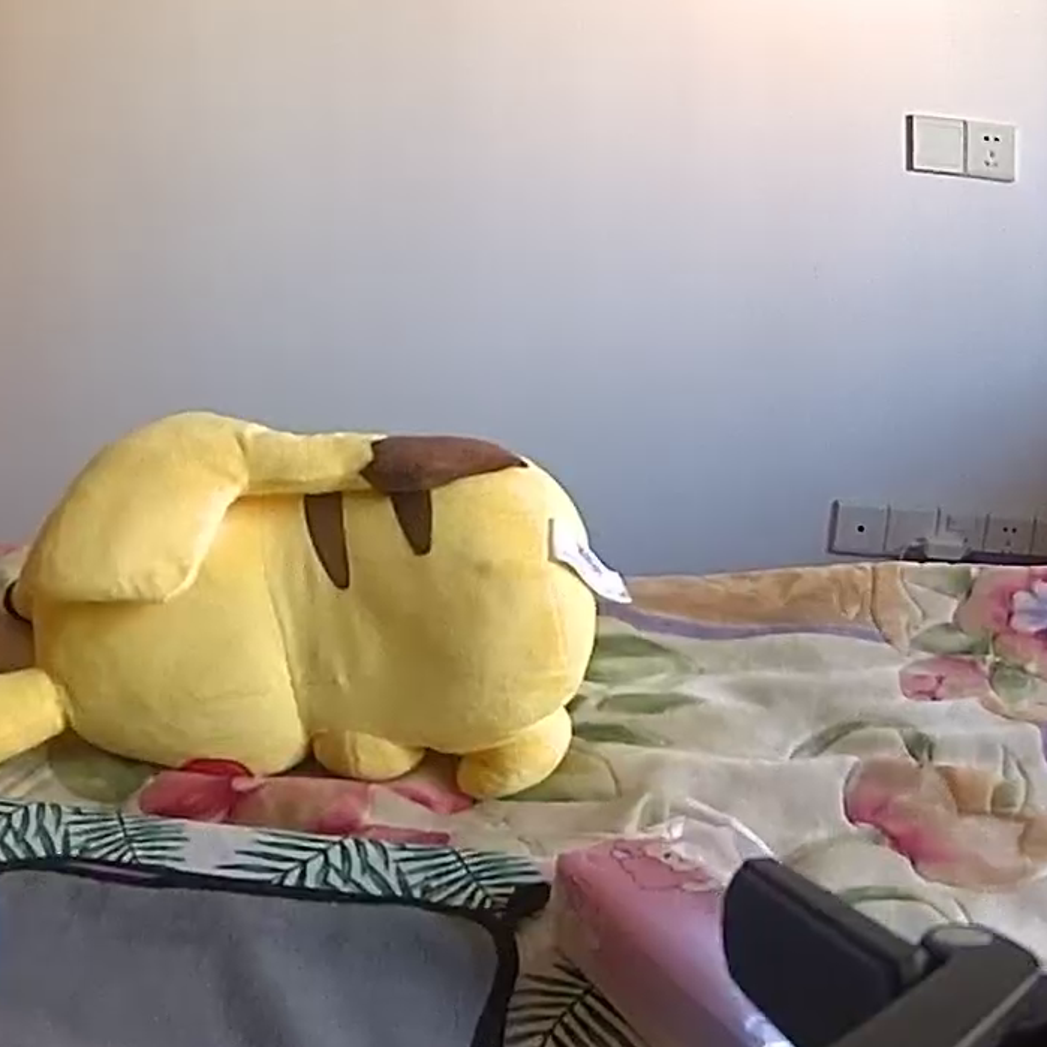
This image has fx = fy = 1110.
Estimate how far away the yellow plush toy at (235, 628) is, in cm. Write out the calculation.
True size: about 22.1 cm
Edges: (233, 760), (239, 422)
Apparent size = sqrt((239 - 233)^2 + (760 - 422)^2) = 338 px
Distance from the camera = focal length * true size / apparent size = 1110 * 22.1 / 338 = 72.6 cm
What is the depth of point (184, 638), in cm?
69.7
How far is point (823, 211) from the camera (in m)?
1.435
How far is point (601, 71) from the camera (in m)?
1.437
